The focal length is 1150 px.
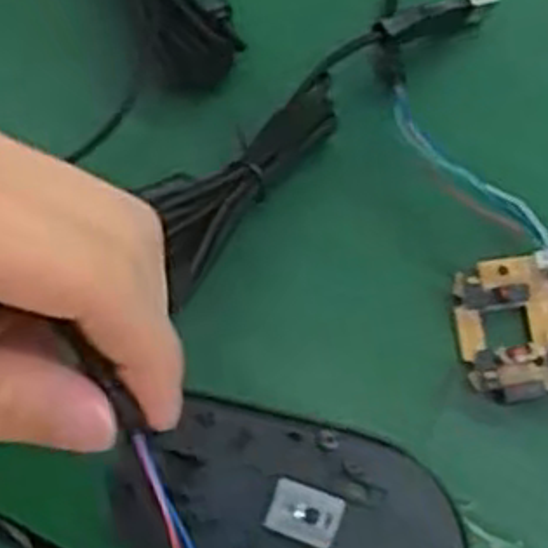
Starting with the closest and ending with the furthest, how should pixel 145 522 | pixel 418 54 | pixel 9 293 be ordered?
1. pixel 9 293
2. pixel 145 522
3. pixel 418 54

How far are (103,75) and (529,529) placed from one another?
20.4cm

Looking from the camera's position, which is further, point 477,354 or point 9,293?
point 477,354

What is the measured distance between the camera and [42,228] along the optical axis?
0.234 meters

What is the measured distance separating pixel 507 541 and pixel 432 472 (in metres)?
0.031

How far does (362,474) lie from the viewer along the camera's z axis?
1.199 feet

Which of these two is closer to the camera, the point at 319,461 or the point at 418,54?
the point at 319,461

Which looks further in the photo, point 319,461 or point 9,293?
point 319,461

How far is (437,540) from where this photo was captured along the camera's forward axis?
364 mm

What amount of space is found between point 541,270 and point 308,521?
4.38 inches

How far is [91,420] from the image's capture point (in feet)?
0.827

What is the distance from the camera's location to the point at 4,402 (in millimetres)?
247

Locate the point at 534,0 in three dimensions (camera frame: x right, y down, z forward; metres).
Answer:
(0.093, -0.098, 0.415)

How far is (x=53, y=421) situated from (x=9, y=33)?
0.194m

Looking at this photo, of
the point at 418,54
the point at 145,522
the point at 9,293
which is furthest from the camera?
the point at 418,54

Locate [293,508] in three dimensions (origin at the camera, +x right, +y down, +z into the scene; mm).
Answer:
(6, 73, 358)

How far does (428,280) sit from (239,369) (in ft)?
0.230

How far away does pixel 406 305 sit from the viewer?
1.249 feet

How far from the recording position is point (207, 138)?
0.408 meters

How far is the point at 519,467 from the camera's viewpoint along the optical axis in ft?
1.208

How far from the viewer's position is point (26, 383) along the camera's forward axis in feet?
0.813

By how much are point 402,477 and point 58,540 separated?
0.111m

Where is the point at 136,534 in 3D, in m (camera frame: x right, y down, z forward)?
(-0.043, 0.082, 0.361)
